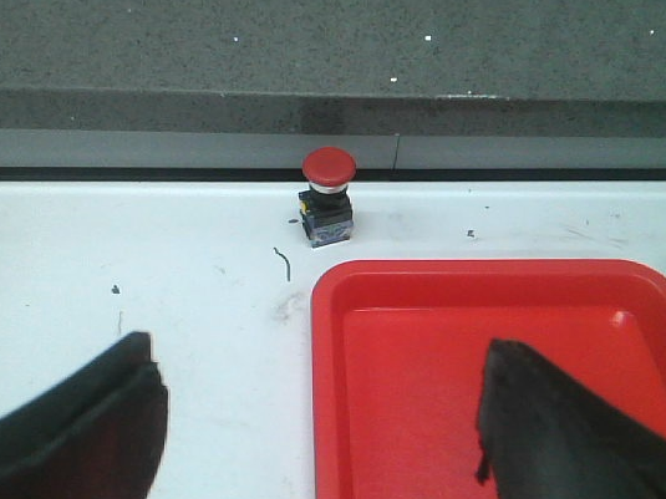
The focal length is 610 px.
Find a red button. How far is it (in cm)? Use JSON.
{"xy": [328, 166], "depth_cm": 43.9}
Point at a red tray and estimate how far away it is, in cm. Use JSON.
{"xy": [402, 329], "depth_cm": 43.7}
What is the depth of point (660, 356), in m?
0.42
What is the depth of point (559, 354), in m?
0.43
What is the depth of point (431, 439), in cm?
38.6
